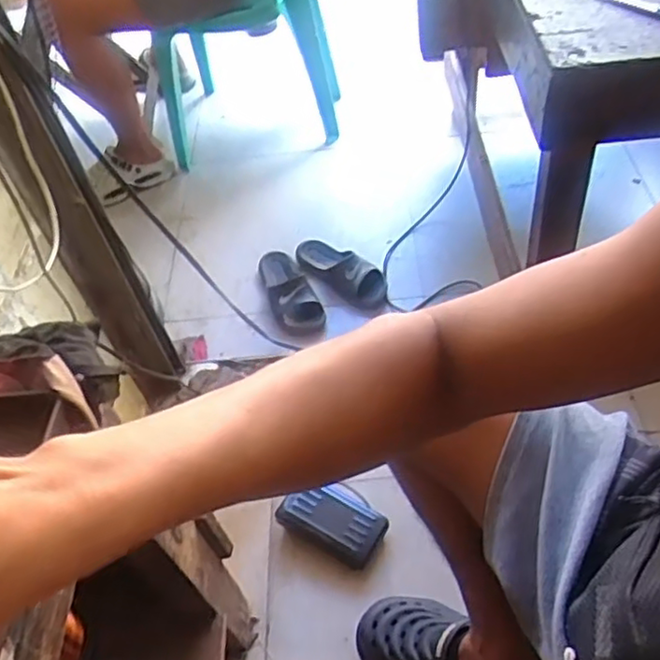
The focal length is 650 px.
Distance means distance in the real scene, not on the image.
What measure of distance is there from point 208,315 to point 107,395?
107.8cm

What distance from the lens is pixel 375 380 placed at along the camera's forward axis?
1.128 ft

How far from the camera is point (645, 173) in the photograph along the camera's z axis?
4.882 feet

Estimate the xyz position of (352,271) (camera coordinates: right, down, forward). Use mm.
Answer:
(53, -134, 1497)

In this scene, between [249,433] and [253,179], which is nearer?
[249,433]

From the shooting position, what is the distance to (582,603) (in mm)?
488

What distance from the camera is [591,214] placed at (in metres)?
1.689

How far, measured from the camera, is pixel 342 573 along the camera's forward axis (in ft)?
3.045

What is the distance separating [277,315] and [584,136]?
2.631 feet

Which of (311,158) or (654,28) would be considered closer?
(654,28)

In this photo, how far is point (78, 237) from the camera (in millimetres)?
911

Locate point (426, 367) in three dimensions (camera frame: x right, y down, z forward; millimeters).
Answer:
(54, 21, 357)

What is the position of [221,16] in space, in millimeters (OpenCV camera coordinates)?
(-264, -764, 1607)

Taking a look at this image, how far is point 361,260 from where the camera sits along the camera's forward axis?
1517mm

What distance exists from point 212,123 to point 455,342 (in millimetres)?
2036

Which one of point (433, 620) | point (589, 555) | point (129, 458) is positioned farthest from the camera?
point (433, 620)

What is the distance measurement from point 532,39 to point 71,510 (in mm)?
874

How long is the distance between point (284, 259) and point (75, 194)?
0.711 meters

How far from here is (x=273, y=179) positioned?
1961 millimetres

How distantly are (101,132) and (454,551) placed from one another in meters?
1.691

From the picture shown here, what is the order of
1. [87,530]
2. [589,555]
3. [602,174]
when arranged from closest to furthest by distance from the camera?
[87,530] → [589,555] → [602,174]

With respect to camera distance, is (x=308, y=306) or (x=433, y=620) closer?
(x=433, y=620)

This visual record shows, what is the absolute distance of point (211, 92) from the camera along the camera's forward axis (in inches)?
87.02
